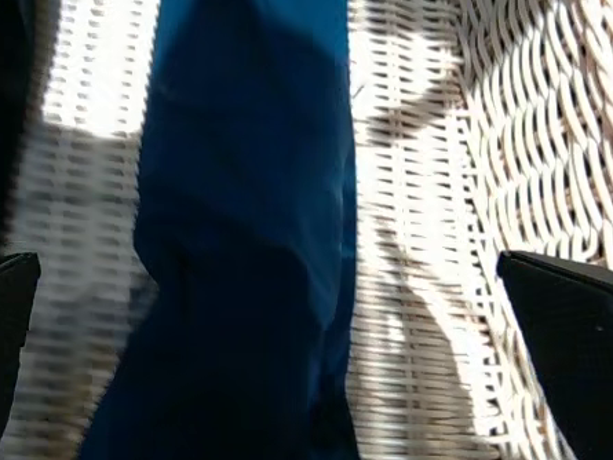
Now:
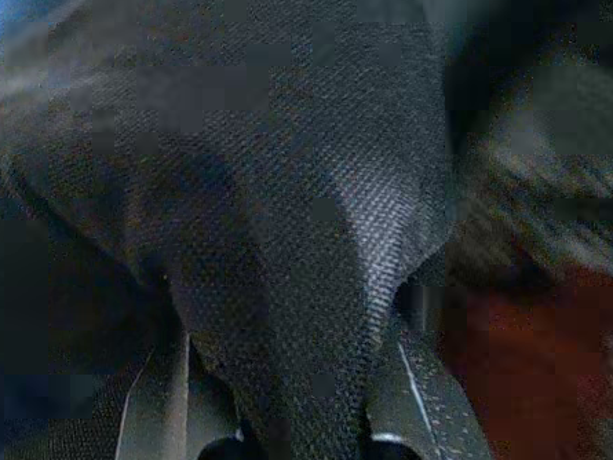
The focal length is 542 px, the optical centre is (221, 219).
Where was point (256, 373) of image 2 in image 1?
moved
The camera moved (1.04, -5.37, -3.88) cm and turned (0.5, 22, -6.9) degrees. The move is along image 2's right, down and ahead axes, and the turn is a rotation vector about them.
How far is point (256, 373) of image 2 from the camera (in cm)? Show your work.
Same point in image 1: it moved, so can't triangulate
Depth by eye: about 7.5 cm
